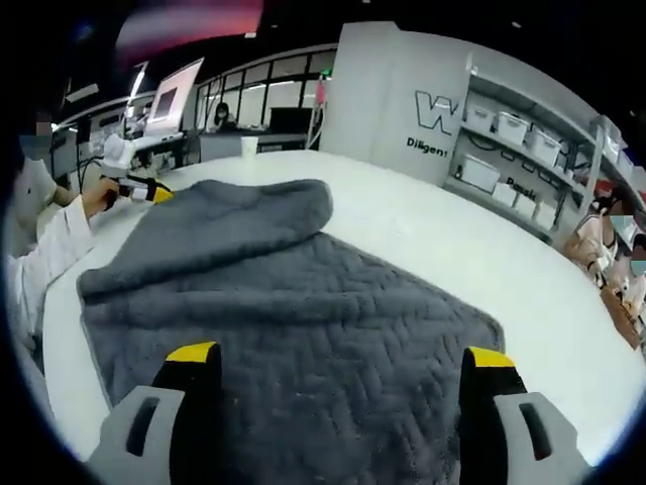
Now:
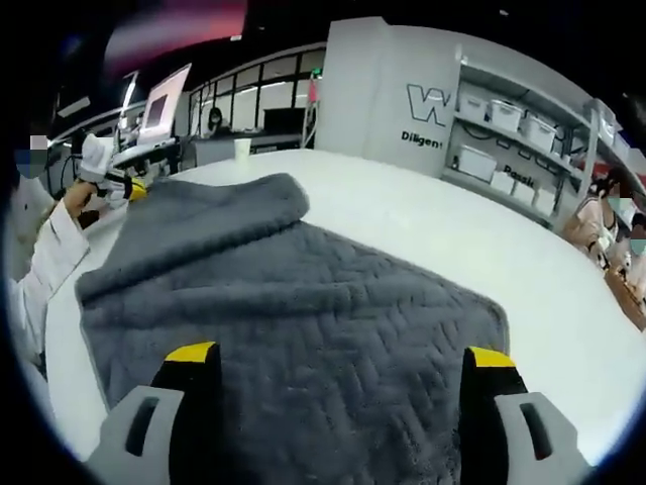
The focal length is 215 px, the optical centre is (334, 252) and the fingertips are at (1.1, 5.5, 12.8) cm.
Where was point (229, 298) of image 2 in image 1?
[239, 304]
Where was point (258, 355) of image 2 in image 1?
[268, 361]
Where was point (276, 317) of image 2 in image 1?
[286, 325]
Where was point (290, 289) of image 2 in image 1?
[300, 298]
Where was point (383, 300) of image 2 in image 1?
[389, 312]
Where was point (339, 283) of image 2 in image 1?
[348, 293]
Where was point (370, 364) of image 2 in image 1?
[375, 373]
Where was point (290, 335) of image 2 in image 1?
[300, 344]
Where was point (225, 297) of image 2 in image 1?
[235, 302]
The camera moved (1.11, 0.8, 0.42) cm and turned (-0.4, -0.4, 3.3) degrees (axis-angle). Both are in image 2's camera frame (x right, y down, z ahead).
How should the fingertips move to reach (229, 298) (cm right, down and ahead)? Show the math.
In image 1: (239, 304)
Lens distortion: too large to triangulate
Estimated depth ≈ 15.8 cm
Right of the camera ≈ -8.6 cm
Down from the camera ≈ 3.8 cm
From the fingertips = (right, down, depth) − fingertips = (-8.6, 3.8, 15.8) − (1.1, 5.5, 12.8) = (-9.7, -1.7, 3.0) cm
Between the fingers? no
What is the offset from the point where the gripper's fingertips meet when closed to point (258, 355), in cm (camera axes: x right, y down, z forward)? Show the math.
In image 1: (268, 361)
Lens distortion: too large to triangulate
Estimated depth ≈ 13.3 cm
Right of the camera ≈ -5.4 cm
Down from the camera ≈ 7.3 cm
From the fingertips = (right, down, depth) − fingertips = (-5.4, 7.3, 13.3) − (1.1, 5.5, 12.8) = (-6.5, 1.8, 0.5) cm
Between the fingers? no
